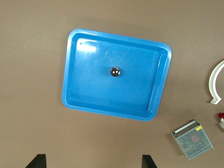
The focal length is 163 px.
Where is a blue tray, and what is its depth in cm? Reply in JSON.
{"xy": [80, 100], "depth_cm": 58.7}
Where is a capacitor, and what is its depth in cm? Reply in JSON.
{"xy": [115, 71], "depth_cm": 50.6}
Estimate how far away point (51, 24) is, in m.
0.522
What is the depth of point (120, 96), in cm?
58.2
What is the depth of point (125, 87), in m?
0.574
